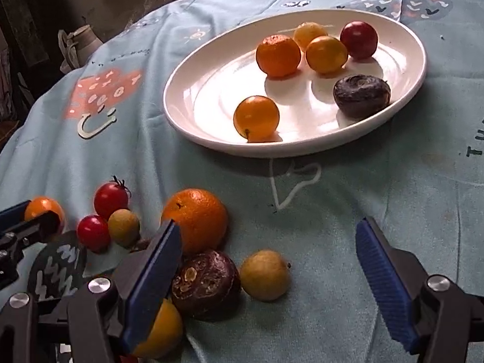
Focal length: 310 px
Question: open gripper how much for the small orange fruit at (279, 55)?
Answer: 4.4 centimetres

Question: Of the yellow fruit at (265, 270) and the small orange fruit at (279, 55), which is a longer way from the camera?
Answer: the small orange fruit

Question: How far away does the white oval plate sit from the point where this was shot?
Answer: 32.1 centimetres

